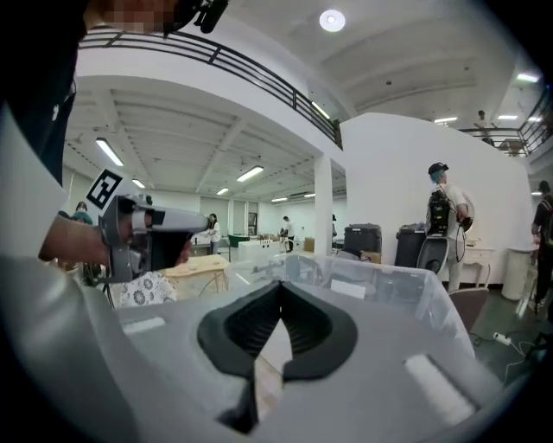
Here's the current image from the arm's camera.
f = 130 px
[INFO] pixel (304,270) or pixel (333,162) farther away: pixel (333,162)
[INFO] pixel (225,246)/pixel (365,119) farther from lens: pixel (225,246)
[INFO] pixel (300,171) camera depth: 3.27m
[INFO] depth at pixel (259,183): 4.58m
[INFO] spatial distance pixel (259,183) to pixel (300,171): 1.82m
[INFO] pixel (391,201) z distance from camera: 2.02m
